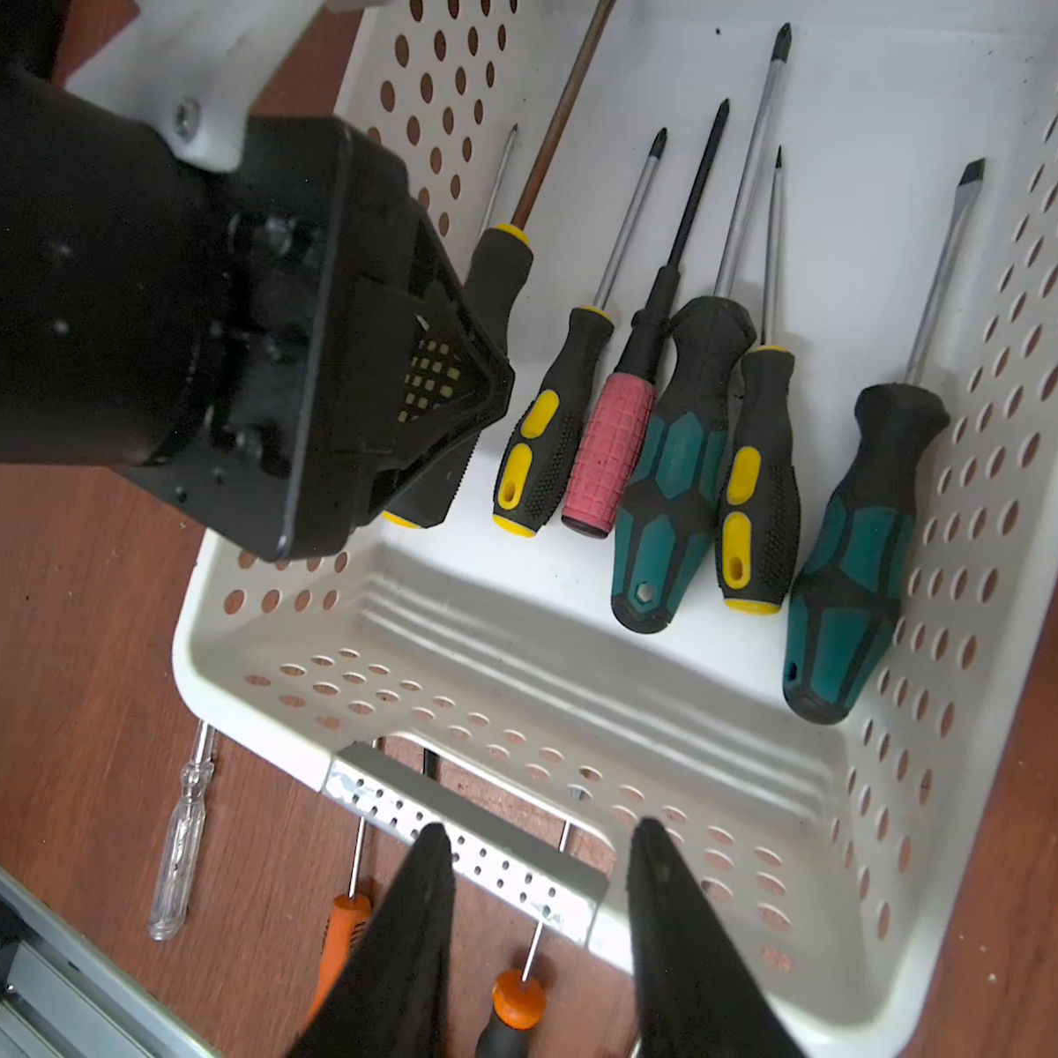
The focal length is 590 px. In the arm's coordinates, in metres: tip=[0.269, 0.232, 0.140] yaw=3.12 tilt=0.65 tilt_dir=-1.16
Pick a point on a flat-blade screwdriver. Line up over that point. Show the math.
Flat-blade screwdriver: pixel (665, 519)
Going straight down, the gripper lands at: (644, 704)
Offset right in the picture ≈ 0.013 m
Offset up in the picture ≈ 0.060 m
Picture right, in the arm's axes = (cos(yaw), sin(yaw)) = (cos(3.12), sin(3.12)) = (-1.000, 0.022)
Picture up, in the arm's axes = (-sin(yaw), cos(yaw)) = (-0.022, -1.000)
Move = offset right × picture right + offset up × picture up = 0.013 × (-1.000, 0.022) + 0.060 × (-0.022, -1.000) = (-0.014, -0.060) m
New position = tip + move = (0.269, 0.232) + (-0.014, -0.060) = (0.255, 0.172) m
Distance to move = √((-0.014)² + (-0.060)²) = 0.062 m
Lined up before moving (within 0.02 m)? 0.062 ≥ 0.02, so no
